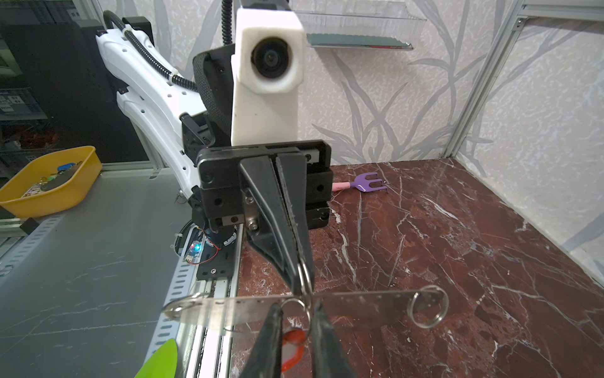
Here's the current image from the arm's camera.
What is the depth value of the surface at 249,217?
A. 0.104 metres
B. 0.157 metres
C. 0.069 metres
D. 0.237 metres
B
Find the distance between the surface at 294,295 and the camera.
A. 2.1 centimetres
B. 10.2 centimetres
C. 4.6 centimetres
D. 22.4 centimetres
B
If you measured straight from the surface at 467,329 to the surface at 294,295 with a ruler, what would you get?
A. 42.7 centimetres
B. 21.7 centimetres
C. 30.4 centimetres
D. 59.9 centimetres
A
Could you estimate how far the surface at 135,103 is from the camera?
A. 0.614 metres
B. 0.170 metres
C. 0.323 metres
C
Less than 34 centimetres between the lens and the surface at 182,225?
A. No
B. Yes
A
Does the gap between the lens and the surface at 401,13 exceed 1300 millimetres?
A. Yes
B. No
B
